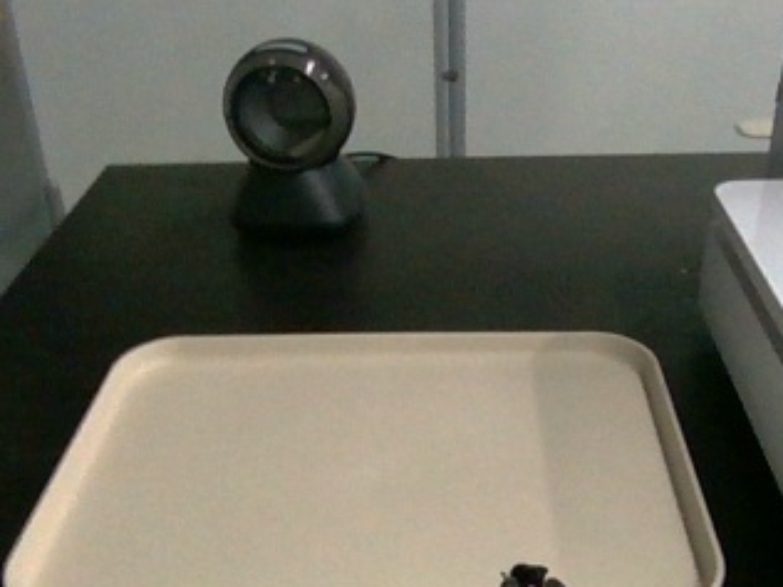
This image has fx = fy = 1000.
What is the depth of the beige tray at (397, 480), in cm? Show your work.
Physical size ≈ 30.1 cm
Opposite edges: (50, 482), (694, 479)
Size in the image = sqrt((694 - 50)^2 + (482 - 479)^2) = 644 px
Depth = focal length * physical size / size in the image = 1000 * 30.1 / 644 = 46.7 cm
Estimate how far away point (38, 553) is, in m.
0.440
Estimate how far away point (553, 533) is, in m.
0.445
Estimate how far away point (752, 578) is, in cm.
41.9
